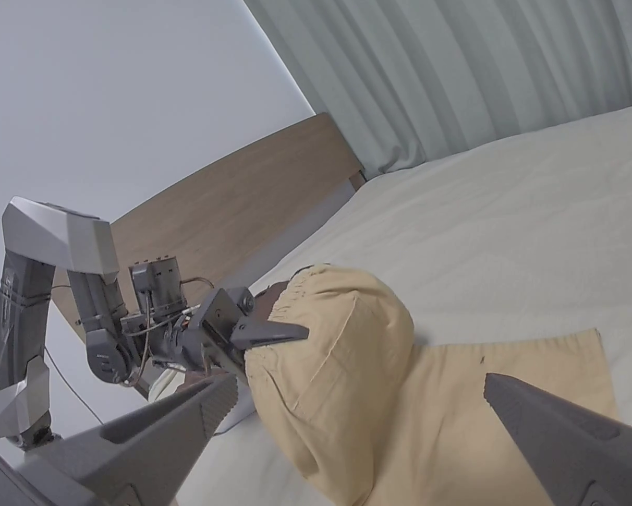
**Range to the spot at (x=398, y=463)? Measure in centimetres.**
Estimated at 22 centimetres.

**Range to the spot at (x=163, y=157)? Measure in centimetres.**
Estimated at 101 centimetres.

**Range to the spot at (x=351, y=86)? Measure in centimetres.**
Estimated at 122 centimetres.

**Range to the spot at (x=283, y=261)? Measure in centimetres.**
Estimated at 107 centimetres.

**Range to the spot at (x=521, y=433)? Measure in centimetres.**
Estimated at 6 centimetres.

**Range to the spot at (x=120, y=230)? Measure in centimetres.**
Estimated at 86 centimetres.

